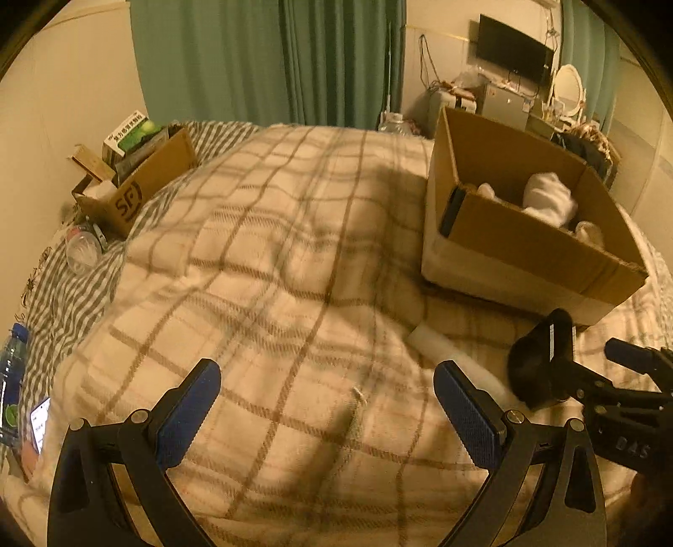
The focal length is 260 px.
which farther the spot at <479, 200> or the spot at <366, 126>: the spot at <366, 126>
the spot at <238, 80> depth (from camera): 95.8 centimetres
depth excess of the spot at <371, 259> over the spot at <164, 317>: 6.6 centimetres
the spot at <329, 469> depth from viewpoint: 12.3 centimetres
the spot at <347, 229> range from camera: 22.0 centimetres
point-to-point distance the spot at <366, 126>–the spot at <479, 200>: 220.7 centimetres
